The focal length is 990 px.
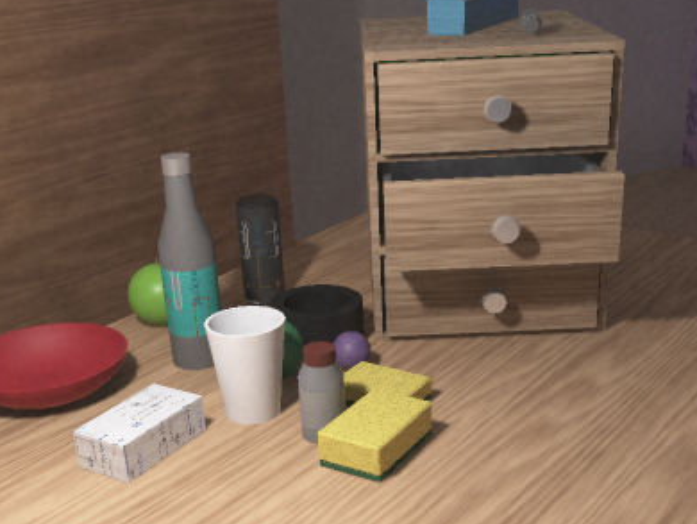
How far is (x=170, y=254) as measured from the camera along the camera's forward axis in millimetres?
1054

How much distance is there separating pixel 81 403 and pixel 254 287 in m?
0.300

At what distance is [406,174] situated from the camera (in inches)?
52.20

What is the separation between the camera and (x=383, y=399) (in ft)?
3.048

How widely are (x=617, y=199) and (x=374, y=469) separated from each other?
378 mm

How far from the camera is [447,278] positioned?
1.110 metres

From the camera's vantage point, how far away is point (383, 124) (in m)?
1.054

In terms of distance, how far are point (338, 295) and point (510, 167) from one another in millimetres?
315

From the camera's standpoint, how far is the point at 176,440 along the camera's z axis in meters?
0.923

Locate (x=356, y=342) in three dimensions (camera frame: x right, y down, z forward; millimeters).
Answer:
(9, 85, 1053)

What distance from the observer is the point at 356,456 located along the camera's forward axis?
0.859 metres

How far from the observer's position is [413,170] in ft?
4.345

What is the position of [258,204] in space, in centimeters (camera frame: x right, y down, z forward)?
(-11.0, -6.9, 122.3)

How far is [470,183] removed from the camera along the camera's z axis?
100.0cm

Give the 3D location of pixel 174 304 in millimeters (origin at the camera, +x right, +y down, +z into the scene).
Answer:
(-188, 46, 1074)
